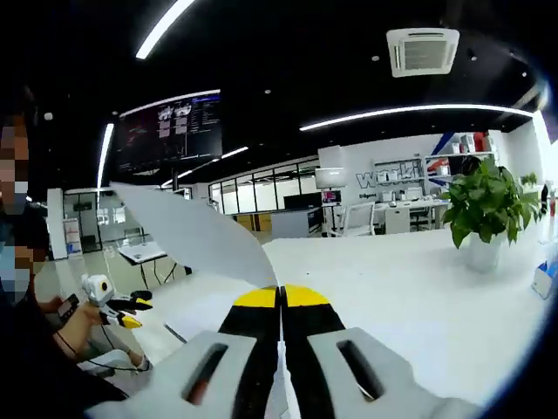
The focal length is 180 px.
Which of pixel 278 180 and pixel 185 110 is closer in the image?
pixel 185 110

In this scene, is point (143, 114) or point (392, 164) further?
point (392, 164)

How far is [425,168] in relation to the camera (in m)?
3.641

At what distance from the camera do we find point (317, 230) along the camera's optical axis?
5173mm

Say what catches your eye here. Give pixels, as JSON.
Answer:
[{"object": "sheet", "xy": [197, 234]}]

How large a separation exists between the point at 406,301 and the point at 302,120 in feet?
12.582

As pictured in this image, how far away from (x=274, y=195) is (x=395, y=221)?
162.48 inches

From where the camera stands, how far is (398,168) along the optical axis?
4.302 m

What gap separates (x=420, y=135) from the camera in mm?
3790

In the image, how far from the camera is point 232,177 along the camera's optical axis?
608.4 cm

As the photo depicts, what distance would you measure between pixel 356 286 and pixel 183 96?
42.04 inches

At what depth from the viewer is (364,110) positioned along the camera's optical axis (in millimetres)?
3093

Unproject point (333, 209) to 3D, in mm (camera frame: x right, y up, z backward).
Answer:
(1003, -40, -3335)

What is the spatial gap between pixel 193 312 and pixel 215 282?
249 mm

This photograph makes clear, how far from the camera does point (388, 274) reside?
51.2cm

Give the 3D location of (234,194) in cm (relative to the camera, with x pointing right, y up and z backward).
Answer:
(-150.4, 42.8, -607.0)

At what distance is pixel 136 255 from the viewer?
0.556 m

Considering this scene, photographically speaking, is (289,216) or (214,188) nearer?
(289,216)
